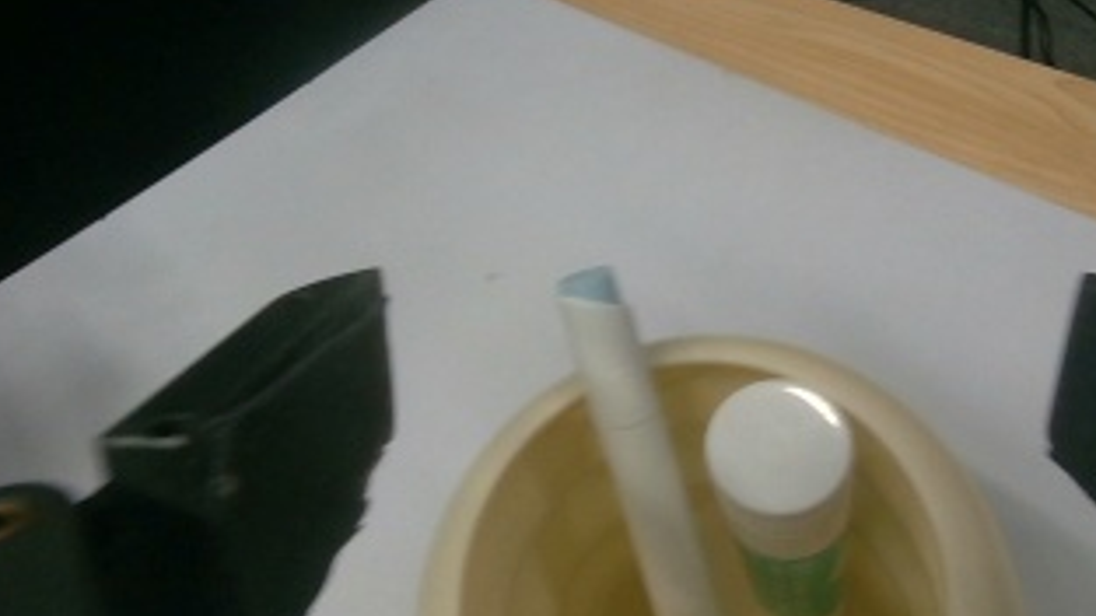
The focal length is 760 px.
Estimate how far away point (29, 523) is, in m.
0.054
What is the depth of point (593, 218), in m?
0.314
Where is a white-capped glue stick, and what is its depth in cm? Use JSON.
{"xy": [786, 509], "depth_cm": 12.5}
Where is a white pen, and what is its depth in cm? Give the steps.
Position in the image: (639, 442)
Edge pixels: (617, 492), (681, 472)
Span in the image = √((681 - 617)² + (492 - 472)²) = 67 px
Real span ≈ 1.2 cm
Depth = focal length × real span / span in the image = 760 × 1.2 / 67 = 13.6 cm
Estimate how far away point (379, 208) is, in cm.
34.4
